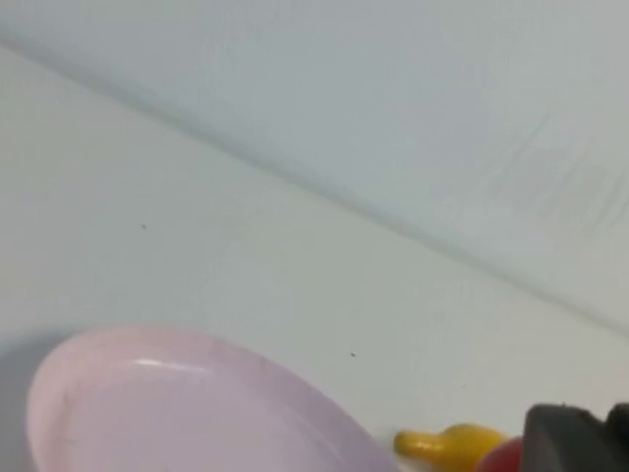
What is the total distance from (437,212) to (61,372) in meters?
0.491

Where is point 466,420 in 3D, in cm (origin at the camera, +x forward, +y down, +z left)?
(52.7, 11.1, -9.1)

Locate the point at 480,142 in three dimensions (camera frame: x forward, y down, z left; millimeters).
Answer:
(766, -79, -142)

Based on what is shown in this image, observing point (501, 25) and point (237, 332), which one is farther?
point (501, 25)

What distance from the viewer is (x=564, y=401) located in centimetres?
62.9

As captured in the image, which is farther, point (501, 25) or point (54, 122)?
point (501, 25)

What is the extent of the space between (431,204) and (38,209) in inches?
15.63

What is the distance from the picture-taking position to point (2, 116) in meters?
0.581

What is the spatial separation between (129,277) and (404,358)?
18.8 centimetres

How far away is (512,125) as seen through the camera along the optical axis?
75.9cm

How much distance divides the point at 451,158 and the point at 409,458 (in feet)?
1.215

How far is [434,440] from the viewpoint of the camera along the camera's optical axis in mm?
456

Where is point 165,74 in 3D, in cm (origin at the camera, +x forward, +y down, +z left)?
(71.8, -13.2, 12.2)

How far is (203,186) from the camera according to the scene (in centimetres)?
65.1

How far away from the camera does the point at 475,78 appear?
73.7cm

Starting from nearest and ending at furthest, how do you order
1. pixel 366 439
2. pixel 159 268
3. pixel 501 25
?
pixel 366 439
pixel 159 268
pixel 501 25

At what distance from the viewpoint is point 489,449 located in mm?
456

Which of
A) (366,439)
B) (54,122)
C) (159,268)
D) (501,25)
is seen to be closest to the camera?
(366,439)

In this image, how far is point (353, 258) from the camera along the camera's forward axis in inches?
26.48

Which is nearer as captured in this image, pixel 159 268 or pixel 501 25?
pixel 159 268

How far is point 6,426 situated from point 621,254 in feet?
2.114

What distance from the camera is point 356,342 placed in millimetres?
547

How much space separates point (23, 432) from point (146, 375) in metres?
0.080
